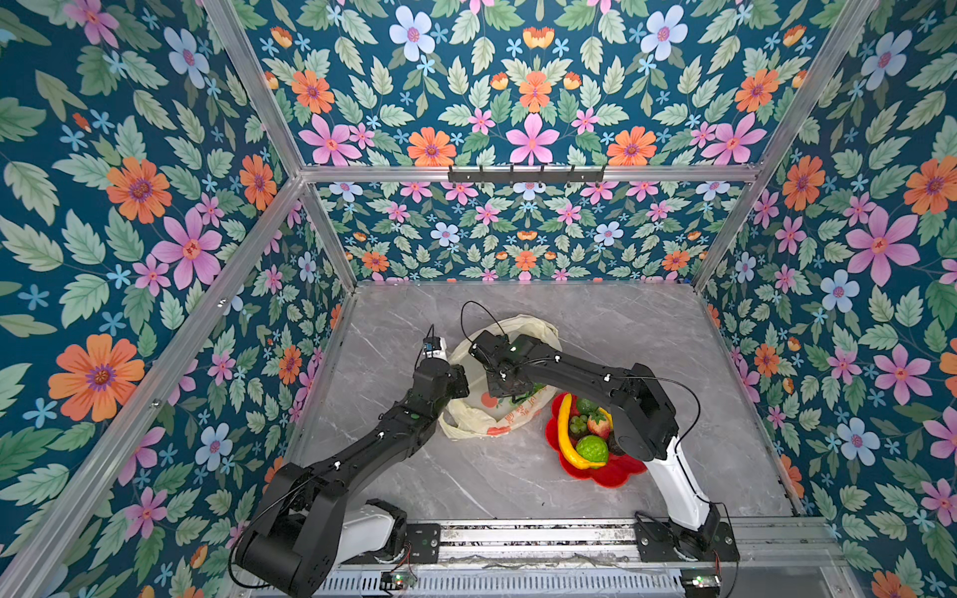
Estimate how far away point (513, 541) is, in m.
0.768
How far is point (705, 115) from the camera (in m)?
0.853
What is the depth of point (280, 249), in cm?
90.9
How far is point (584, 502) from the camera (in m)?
0.813
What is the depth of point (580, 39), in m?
0.733
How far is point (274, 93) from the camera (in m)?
0.814
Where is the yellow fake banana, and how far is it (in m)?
(572, 453), 0.822 m
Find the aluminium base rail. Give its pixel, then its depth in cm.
(565, 539), 76.8 cm
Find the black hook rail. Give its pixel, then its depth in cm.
(512, 177), 93.2 cm
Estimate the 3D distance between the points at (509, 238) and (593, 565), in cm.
86.5
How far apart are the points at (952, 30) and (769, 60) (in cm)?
26.6
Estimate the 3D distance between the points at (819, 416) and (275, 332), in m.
1.281
